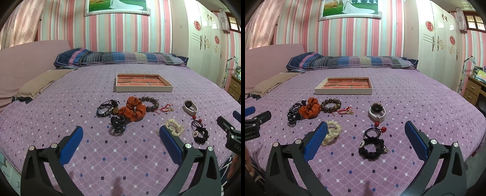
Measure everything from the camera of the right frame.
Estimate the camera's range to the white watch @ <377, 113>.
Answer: Depth: 14.0 in.
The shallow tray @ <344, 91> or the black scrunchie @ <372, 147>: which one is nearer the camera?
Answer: Should be the black scrunchie.
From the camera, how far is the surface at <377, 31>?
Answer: Close to 62.7 in.
